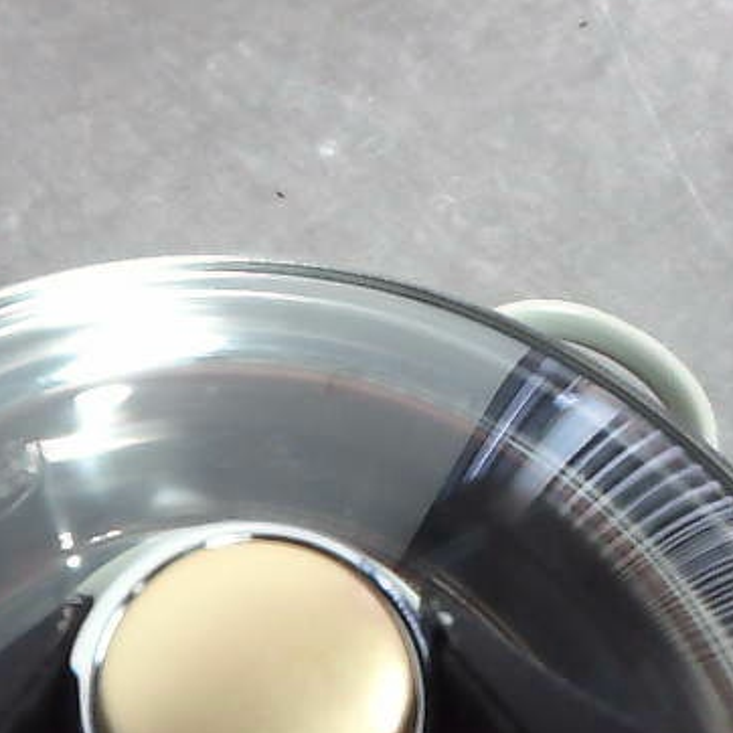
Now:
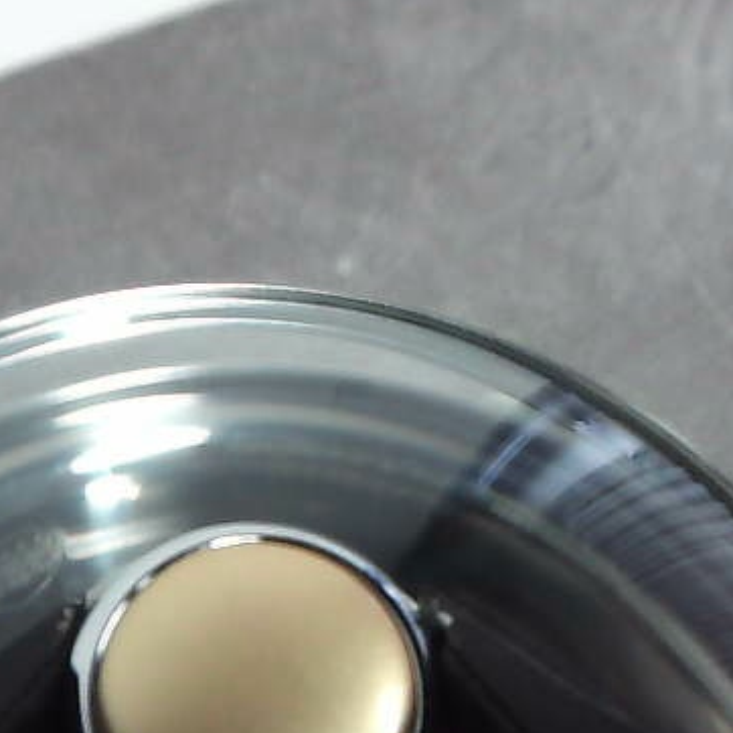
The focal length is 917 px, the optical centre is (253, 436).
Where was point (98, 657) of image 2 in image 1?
moved
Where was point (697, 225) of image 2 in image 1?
[691, 117]
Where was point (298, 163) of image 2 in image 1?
[280, 31]
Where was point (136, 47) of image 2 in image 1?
out of view
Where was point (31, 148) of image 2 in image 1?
out of view
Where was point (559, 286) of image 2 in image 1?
[548, 179]
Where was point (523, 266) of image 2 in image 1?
[512, 156]
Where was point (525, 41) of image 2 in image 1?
out of view
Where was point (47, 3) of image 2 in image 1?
out of view
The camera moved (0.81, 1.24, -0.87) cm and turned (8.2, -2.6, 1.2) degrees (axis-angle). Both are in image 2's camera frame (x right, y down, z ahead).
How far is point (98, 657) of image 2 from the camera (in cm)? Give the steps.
Match in image 1: it moved, so can't triangulate
Depth by eye ≈ 10.2 cm
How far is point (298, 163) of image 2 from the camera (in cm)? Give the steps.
Match in image 1: (280, 31)
Lens distortion: small
With the camera's turn undone = (280, 31) rotated by (-8.2, 2.6, -1.2) degrees = (313, 178)
Parallax in x = 313 − 298 = 15 px
Pixels from centre = 313 − 253 = 60 px
Depth = (focal length × move right − pixels from centre × move ahead) ÷ parallax = (917 × 0.81 − 60 × (-0.87)) ÷ 15 = (742.77 − (-52.2)) ÷ 15 = 794.97 ÷ 15 = 53.0 cm
